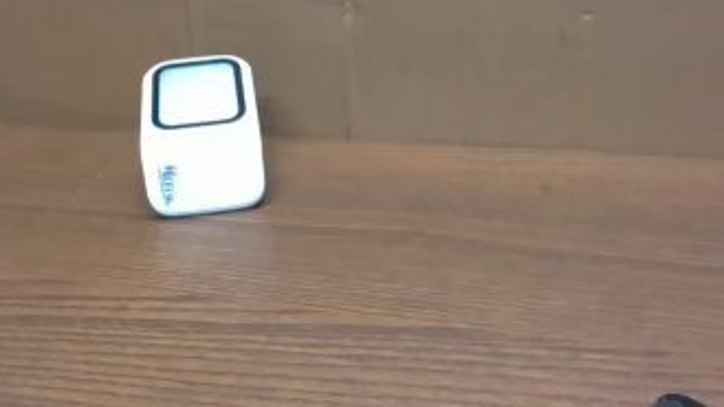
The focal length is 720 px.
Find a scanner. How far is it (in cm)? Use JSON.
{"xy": [201, 135], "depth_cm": 52.8}
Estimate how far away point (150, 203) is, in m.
0.572
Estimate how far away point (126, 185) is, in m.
0.604
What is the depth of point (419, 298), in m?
0.431
